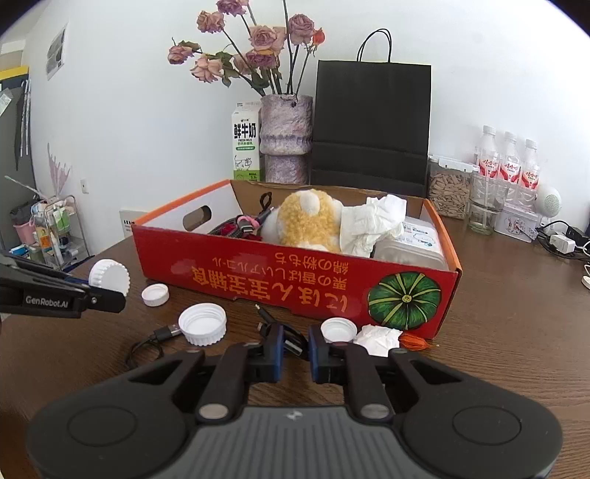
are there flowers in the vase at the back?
yes, there are pinkish flowers in it.
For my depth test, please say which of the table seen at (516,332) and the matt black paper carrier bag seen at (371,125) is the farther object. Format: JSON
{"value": "matt black paper carrier bag"}
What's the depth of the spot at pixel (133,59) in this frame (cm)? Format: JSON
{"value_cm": 72.1}
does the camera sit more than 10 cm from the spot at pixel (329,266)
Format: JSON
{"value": true}
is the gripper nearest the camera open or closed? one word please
open
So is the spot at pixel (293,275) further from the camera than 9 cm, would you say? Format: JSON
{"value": true}
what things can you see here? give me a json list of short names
["red cardboard box", "plush toy", "crumpled white tissues", "clear plastic container", "white caps", "black cable", "vase of pink flowers", "milk carton", "black paper bag", "plastic bottles", "drinking glass", "tub with a white lid", "robot arm", "gripper", "wooden table"]
